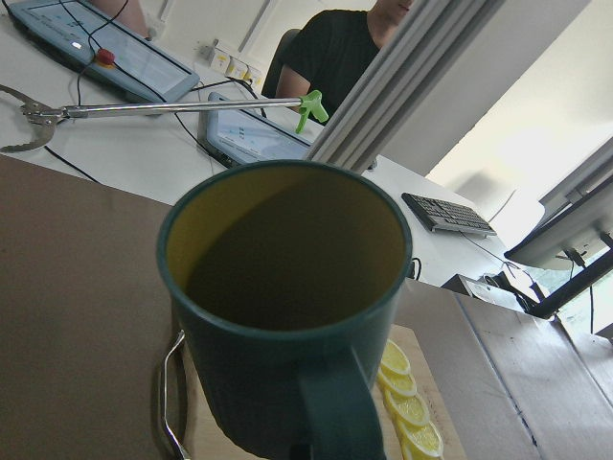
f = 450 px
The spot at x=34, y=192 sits 43.5 cm from the camera.
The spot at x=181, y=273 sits 15.0 cm from the camera.
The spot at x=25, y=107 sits 67.6 cm from the camera.
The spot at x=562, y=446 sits 61.5 cm from the camera.
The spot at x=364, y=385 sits 10.3 cm from the camera.
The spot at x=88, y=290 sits 38.5 cm from the camera.
